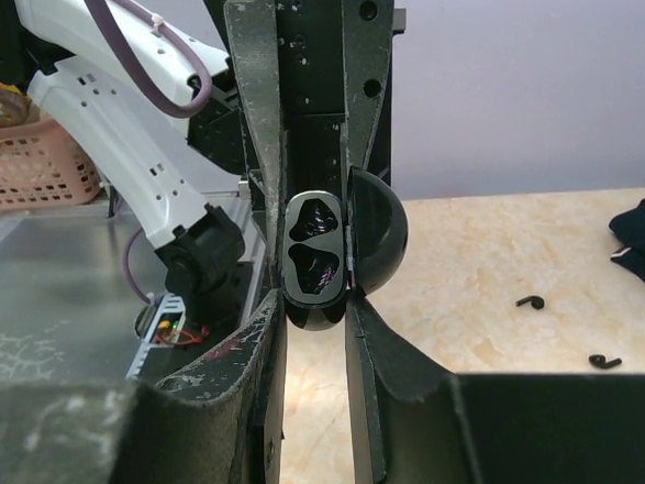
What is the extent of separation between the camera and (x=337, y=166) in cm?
20.8

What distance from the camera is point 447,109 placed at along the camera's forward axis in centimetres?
70.3

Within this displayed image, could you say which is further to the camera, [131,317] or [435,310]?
[131,317]

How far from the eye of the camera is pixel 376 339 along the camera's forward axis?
0.10 m

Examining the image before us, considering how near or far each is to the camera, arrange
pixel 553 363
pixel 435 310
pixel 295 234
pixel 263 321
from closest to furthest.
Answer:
pixel 263 321 < pixel 295 234 < pixel 553 363 < pixel 435 310

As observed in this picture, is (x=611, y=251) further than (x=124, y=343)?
Yes

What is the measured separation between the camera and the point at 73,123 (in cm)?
40.9

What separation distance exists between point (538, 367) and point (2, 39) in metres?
0.60

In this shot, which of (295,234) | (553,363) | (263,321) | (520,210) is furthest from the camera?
(520,210)

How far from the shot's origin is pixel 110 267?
0.66 m

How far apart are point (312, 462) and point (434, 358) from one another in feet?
0.57

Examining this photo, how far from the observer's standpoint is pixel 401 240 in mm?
127

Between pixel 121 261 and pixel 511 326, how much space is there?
0.57 meters

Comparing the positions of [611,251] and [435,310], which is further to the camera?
[611,251]

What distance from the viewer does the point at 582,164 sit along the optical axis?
29.48 inches

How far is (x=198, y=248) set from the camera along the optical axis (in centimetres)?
45.9

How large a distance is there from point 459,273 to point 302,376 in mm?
259

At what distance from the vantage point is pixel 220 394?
2.59 inches

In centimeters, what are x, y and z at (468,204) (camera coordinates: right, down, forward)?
(24.6, -6.4, 71.8)

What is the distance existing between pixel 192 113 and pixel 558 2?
57.8cm

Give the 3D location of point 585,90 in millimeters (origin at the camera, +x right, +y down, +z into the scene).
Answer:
(421, -242, 672)

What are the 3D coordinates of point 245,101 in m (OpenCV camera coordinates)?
(-0.031, -0.057, 0.177)

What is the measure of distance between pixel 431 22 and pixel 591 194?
0.39 metres
